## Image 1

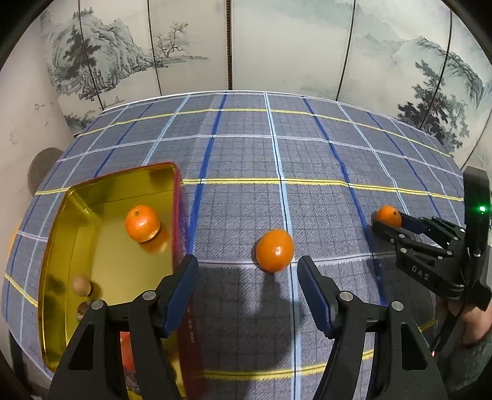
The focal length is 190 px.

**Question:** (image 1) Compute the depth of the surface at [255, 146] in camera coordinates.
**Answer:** 28.9cm

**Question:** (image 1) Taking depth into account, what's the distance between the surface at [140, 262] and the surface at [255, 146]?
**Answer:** 23.2cm

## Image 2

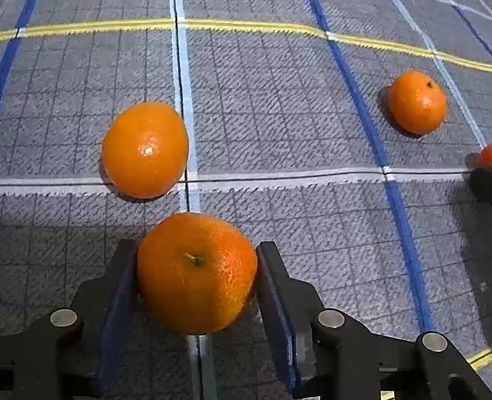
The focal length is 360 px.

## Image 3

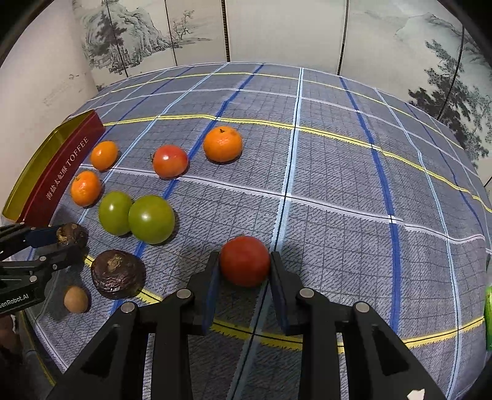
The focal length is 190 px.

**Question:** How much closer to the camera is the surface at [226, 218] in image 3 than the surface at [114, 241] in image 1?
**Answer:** 3.7cm

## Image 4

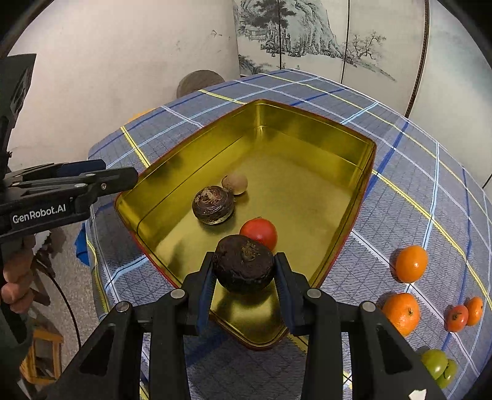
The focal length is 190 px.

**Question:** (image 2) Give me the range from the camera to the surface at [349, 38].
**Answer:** 23.0cm

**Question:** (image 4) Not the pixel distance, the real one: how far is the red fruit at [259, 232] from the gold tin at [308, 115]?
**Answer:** 17.0cm

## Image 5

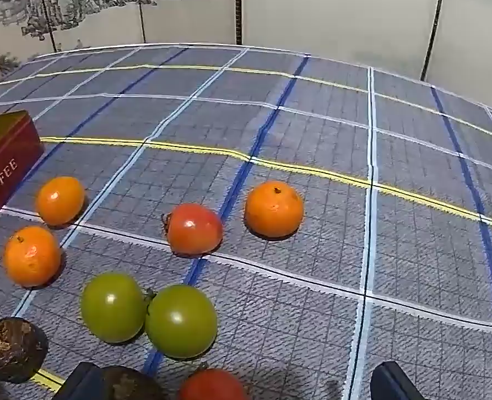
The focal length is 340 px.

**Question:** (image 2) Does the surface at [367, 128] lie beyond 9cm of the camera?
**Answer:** yes

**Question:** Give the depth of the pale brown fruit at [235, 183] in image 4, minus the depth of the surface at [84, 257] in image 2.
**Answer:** 5.2cm

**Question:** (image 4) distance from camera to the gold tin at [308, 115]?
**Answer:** 21.2cm

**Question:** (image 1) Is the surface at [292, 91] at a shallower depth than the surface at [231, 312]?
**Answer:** no

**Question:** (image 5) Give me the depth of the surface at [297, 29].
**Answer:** 81.1cm

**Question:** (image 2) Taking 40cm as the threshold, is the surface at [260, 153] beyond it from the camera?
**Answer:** no

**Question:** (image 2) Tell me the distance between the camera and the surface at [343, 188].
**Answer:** 17.2cm

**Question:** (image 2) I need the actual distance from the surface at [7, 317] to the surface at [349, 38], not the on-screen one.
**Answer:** 26.2cm

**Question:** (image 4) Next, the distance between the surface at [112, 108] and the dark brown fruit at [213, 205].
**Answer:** 152.4cm

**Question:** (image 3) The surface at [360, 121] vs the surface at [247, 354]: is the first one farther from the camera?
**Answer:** yes

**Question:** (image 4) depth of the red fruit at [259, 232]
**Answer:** 14.3cm

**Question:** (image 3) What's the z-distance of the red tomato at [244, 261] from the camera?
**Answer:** 10.1cm

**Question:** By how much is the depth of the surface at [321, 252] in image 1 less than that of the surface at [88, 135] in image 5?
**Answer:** 15.0cm

